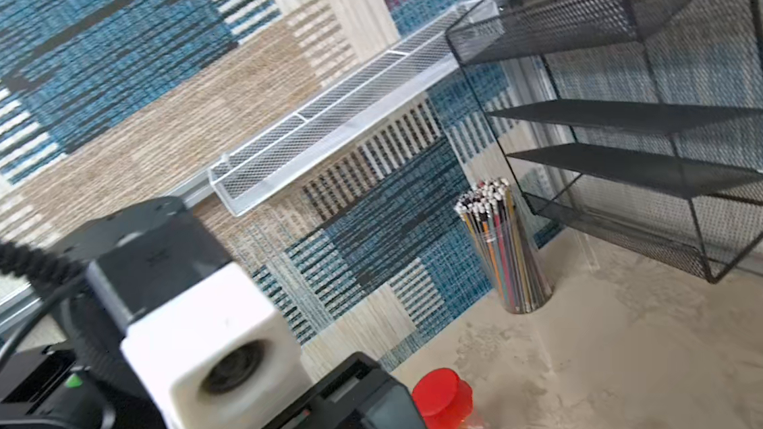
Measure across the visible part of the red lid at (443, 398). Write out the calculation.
Real size ~ 6.6 cm
Endpoints: (430, 372), (458, 425)
Size in pixels = sqrt((458 - 430)**2 + (425 - 372)**2) = 60 px
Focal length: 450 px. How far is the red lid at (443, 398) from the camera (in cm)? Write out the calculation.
Distance from the camera = focal length * real size / size in pixels = 450 * 6.6 / 60 = 49.5 cm
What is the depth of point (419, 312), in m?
0.846
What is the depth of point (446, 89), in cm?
74.6
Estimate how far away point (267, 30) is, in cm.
62.4
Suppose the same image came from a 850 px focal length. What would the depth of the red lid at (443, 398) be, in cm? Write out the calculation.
Distance from the camera = focal length * real size / size in pixels = 850 * 6.6 / 60 = 93.5 cm
